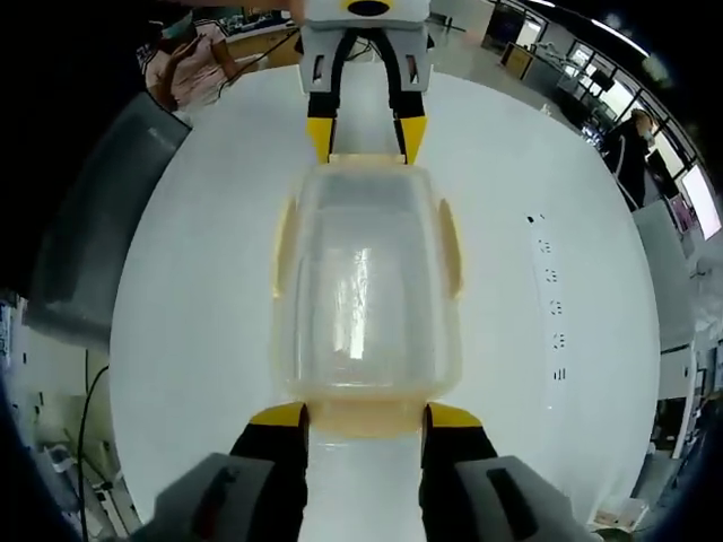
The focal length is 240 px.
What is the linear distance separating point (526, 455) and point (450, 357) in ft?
0.570

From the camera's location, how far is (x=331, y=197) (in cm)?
20.5

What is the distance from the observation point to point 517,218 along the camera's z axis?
26.3 centimetres

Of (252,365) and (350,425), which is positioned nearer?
(350,425)

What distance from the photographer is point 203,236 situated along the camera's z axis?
0.756 ft

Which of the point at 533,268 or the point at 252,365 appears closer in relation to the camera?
the point at 252,365

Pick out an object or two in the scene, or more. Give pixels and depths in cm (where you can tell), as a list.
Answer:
- container (364, 288)
- table (192, 315): 20.4 cm

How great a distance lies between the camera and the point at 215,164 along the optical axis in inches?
10.43

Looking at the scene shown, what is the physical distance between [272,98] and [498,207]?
1.455 ft

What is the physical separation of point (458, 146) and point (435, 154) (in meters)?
0.055

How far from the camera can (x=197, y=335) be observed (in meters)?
0.199

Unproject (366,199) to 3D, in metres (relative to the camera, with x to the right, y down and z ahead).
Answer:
(0.003, -0.081, 0.200)

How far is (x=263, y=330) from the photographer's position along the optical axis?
0.678 ft

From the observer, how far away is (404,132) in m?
0.157

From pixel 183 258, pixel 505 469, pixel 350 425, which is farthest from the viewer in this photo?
pixel 183 258

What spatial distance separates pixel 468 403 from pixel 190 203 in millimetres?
409

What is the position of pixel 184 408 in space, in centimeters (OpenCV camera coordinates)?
(-18.9, 12.5, 17.5)

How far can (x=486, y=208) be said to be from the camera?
0.262m
